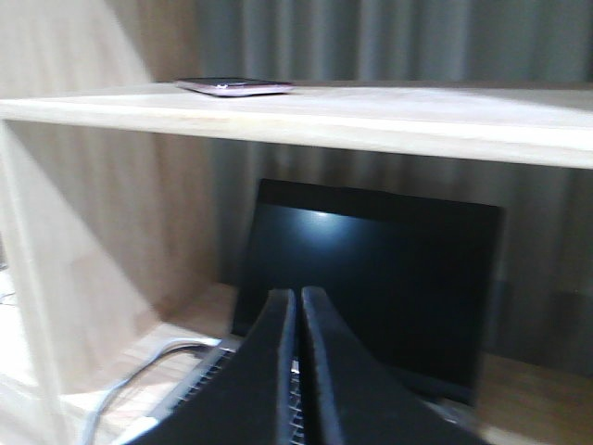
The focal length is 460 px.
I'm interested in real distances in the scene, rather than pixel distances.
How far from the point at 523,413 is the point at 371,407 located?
0.53m

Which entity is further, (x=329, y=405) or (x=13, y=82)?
(x=13, y=82)

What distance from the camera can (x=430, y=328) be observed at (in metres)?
0.51

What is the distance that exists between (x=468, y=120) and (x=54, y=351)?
0.49 meters

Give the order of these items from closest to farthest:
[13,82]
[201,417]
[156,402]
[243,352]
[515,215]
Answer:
[201,417] → [243,352] → [13,82] → [156,402] → [515,215]

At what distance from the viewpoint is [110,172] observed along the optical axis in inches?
21.00

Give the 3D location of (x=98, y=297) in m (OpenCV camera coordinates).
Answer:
(-0.236, 0.103, 0.551)

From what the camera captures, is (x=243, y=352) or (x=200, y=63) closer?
(x=243, y=352)

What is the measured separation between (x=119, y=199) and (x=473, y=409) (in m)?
0.46

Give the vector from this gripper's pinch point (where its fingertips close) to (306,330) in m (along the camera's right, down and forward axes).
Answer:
(0.002, -0.005, -0.026)

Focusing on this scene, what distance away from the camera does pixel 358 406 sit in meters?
0.07

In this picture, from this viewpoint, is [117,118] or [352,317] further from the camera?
[352,317]

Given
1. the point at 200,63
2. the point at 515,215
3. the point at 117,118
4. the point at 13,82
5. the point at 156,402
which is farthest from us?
the point at 200,63

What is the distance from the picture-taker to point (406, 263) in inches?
20.56

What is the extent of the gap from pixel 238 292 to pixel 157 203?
6.38 inches

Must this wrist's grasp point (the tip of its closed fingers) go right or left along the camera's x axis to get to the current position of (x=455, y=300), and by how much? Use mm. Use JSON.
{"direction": "right", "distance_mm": 170}

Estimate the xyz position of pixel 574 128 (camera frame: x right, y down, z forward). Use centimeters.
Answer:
(13.0, -3.9, 21.8)

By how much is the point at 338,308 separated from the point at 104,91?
13.88 inches

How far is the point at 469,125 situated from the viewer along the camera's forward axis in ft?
0.77

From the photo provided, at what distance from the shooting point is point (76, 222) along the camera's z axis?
50.2 centimetres

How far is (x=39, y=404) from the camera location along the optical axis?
1.749 feet

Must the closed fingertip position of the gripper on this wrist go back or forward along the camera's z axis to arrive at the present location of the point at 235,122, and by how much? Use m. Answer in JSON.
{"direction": "forward", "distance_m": 0.167}

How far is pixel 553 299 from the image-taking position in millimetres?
579

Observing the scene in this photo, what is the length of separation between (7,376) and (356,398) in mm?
607

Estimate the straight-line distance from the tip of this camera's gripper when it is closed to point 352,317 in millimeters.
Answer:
438

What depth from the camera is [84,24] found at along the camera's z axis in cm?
48.3

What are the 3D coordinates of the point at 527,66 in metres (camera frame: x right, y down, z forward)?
(0.271, -0.170, 0.544)
